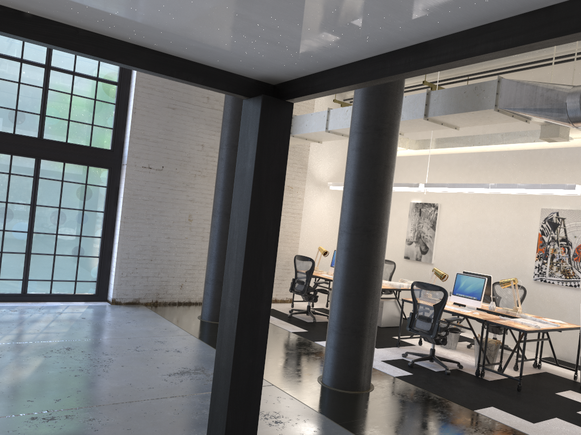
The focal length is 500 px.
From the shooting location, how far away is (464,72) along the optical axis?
845cm

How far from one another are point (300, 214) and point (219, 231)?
2.83m

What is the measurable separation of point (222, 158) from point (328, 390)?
13.2 feet

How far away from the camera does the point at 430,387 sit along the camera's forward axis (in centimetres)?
561

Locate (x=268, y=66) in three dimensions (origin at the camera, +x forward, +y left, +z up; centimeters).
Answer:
(196, 9, 62)

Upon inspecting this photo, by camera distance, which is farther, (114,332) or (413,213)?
(413,213)

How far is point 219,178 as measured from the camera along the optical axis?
7.76 meters

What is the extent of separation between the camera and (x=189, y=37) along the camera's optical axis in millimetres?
1727

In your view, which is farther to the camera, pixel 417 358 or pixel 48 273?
pixel 48 273

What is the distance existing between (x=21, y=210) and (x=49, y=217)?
40cm

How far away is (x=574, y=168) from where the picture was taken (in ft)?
25.7

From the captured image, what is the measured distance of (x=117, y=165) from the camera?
328 inches

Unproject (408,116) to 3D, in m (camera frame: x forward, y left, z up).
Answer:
(5.86, -1.38, 1.26)

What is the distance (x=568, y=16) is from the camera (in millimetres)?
1177

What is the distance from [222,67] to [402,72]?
78cm

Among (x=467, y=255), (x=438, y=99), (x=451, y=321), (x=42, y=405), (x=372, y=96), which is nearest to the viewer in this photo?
(x=42, y=405)

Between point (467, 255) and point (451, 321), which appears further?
point (467, 255)

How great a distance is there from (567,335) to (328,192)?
16.6ft

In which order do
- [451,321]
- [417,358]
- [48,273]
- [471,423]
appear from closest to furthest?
[471,423]
[451,321]
[417,358]
[48,273]

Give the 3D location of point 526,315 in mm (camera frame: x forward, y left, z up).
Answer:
(6693, -3136, -1199)

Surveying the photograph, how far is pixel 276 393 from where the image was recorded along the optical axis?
4.90m

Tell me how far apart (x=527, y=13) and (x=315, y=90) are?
86 cm

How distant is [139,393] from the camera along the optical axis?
4496 mm
